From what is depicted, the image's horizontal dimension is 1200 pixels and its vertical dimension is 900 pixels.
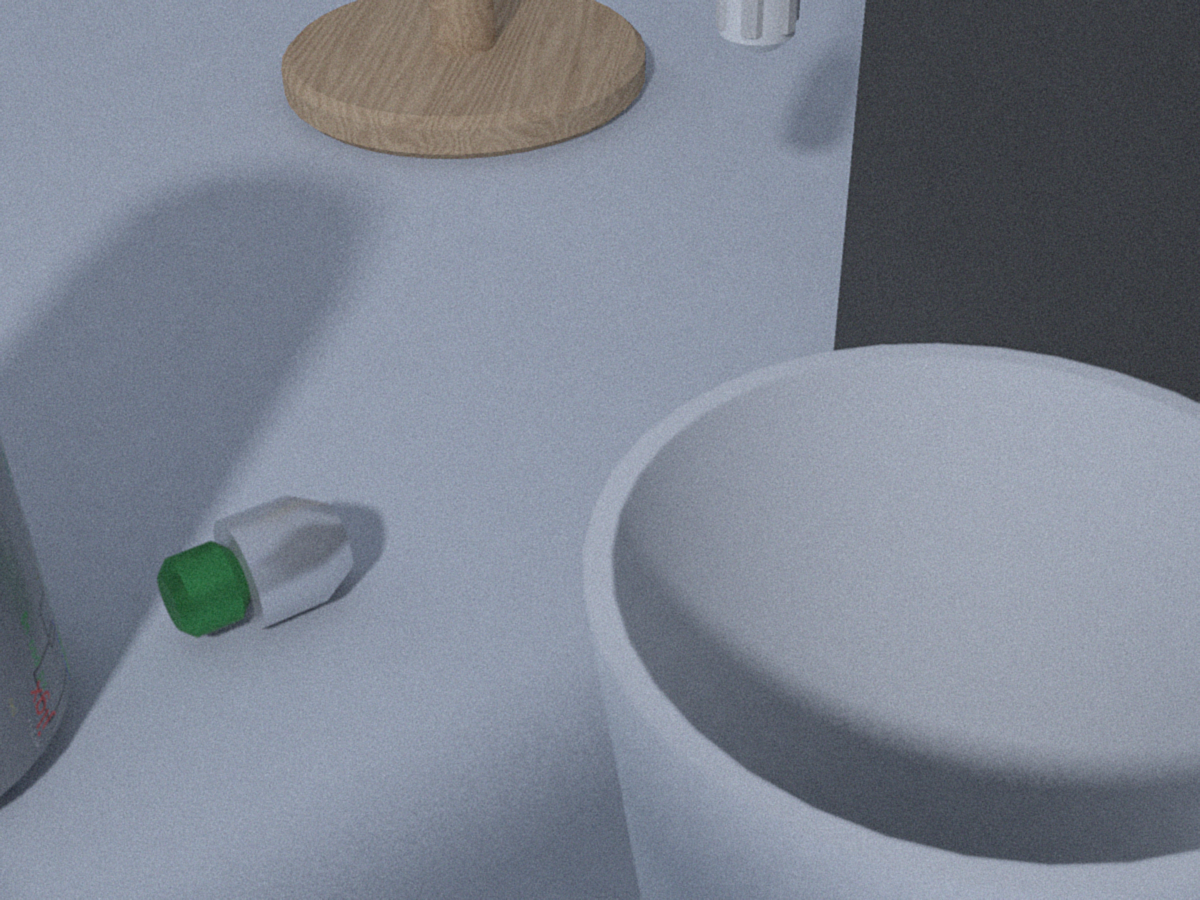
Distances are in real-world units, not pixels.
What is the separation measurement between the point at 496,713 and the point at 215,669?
2.19 inches

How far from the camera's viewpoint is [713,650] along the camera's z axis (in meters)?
0.199

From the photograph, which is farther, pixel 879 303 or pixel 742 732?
pixel 879 303

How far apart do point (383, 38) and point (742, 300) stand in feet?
0.596

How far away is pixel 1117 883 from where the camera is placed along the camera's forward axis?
5.02 inches

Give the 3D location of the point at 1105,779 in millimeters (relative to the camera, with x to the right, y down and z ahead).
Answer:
(67, 44, 206)

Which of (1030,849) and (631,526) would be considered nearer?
(631,526)

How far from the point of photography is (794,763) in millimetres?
219

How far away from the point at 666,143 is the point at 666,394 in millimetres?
136

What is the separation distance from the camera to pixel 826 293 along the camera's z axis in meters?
0.403

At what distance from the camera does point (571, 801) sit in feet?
0.879

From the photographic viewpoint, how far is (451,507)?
334 mm

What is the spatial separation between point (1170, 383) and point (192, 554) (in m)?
0.176

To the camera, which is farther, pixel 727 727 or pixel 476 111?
pixel 476 111

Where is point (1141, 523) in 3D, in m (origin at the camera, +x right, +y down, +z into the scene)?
(0.066, 0.009, 0.190)

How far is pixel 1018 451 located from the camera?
195mm

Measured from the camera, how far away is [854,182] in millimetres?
337
